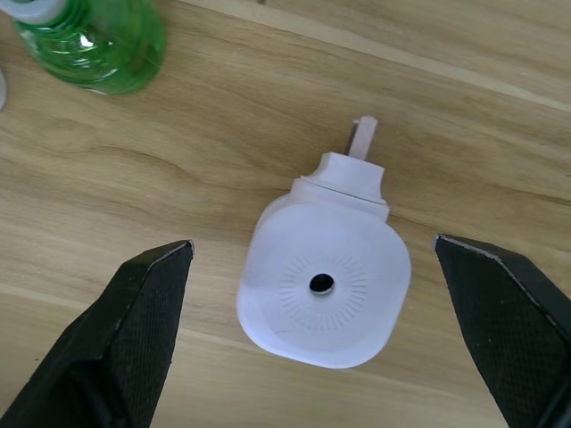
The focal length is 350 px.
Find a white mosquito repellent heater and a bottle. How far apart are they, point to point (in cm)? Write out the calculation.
White mosquito repellent heater: at (326, 280), depth ≈ 10.9 cm
Bottle: at (102, 46), depth ≈ 10.8 cm
Gap across the image ≈ 10.2 cm
Depth gap = 10.9 - 10.8 = 0.1 cm
Straight-line distance = √(gap across the image² + depth gap²) = √(10.2² + 0.1²) = 10.2 cm
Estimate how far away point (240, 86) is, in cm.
13.5
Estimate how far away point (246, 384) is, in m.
0.154
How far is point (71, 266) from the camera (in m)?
0.144
